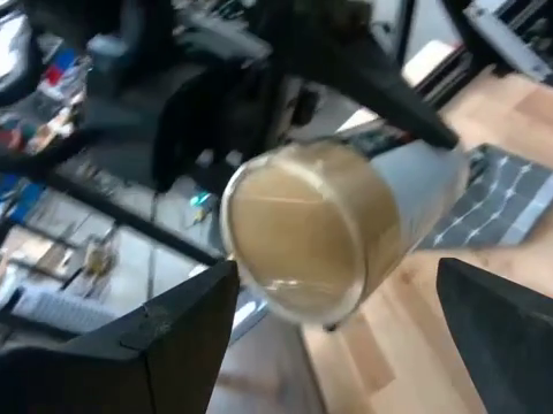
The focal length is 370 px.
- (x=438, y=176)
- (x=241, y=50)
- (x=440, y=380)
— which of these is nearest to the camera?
(x=438, y=176)

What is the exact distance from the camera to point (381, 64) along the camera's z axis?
153 mm

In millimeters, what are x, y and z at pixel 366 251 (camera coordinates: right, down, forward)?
(25, 12, 100)

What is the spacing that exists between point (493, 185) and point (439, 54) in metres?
0.350

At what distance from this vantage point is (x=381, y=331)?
0.502 m

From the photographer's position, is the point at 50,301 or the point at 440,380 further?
the point at 50,301

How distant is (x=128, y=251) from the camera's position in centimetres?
400.1

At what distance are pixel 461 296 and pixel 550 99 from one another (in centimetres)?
55.7

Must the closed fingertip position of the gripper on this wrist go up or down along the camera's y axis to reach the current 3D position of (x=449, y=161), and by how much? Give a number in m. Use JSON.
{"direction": "up", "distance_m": 0.038}

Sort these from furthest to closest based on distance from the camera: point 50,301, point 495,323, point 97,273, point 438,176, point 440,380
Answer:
point 97,273, point 50,301, point 440,380, point 438,176, point 495,323

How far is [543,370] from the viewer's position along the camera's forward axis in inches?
2.46

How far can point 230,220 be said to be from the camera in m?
0.128

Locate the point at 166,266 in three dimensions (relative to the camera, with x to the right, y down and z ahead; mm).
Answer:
(-896, 489, 3142)

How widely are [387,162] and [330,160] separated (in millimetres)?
24

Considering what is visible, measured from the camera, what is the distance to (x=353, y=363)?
510mm

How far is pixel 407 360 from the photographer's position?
45.6cm

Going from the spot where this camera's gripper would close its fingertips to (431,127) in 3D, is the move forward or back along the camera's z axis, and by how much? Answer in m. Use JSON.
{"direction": "forward", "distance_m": 0.032}

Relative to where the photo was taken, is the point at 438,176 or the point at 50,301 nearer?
the point at 438,176

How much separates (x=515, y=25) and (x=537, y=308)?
0.707 metres

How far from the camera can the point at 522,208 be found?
42.7 centimetres

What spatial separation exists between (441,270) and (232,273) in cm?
5.9

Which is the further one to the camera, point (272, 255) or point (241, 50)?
point (241, 50)

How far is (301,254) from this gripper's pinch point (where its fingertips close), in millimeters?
14

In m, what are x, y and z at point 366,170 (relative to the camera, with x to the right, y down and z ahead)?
(0.028, -0.011, 0.112)

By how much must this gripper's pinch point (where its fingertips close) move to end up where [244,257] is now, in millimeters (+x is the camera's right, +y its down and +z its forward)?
(-30, -3, 21)

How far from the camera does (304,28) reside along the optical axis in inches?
5.49
